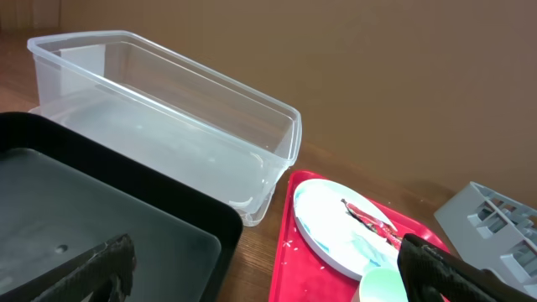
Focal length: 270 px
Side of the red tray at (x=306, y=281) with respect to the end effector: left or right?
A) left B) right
B) right

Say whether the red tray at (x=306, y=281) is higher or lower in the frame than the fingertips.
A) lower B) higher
A) lower

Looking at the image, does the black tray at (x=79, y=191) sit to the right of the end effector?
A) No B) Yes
A) No

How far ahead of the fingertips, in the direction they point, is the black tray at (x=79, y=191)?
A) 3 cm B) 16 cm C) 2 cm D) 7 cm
B) 16 cm

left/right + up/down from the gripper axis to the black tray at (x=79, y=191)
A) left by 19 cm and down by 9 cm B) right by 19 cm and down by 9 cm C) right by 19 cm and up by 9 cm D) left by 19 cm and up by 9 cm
A) left by 19 cm and down by 9 cm

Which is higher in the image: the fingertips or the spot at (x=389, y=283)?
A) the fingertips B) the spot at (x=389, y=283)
A) the fingertips

